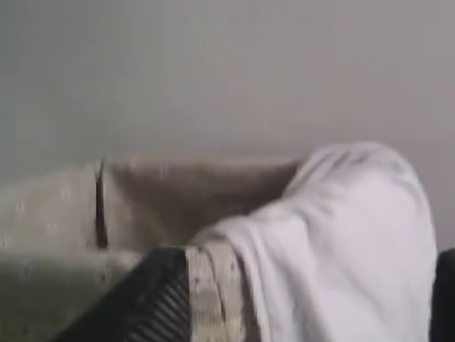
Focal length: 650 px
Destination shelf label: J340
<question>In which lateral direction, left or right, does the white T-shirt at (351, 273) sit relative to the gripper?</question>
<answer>Right</answer>
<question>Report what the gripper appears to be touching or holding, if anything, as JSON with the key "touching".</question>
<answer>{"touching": "white cloth"}</answer>
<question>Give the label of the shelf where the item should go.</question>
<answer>Shelf J340</answer>
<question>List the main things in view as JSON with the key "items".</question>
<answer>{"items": ["white cloth", "beige fabric-lined basket", "dark ridged gripper fingers", "plain grey wall"]}</answer>
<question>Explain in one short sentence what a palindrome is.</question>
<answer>A palindrome is a word or phrase that reads the same forwards and backwards.</answer>
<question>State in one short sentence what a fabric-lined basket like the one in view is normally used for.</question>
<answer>It is normally used for storing or carrying things such as laundry.</answer>
